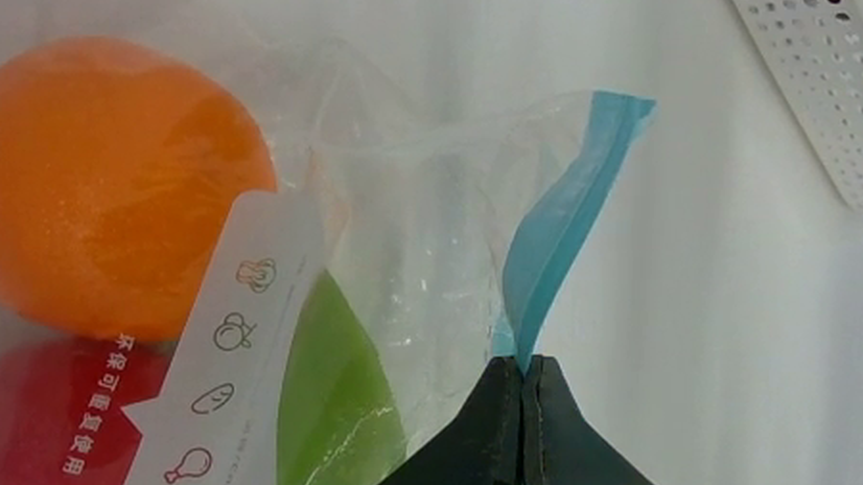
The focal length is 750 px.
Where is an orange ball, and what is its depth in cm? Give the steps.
Position in the image: (96, 163)
Edges: (14, 308), (175, 61)
Size in pixels = √((175 − 14)² + (308 − 61)²) = 295 px
Real size ≈ 7.3 cm
Distance = focal length × real size ÷ size in pixels = 750 × 7.3 ÷ 295 = 18.6 cm
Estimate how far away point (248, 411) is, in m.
0.18
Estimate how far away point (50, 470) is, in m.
0.17
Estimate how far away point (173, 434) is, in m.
0.17
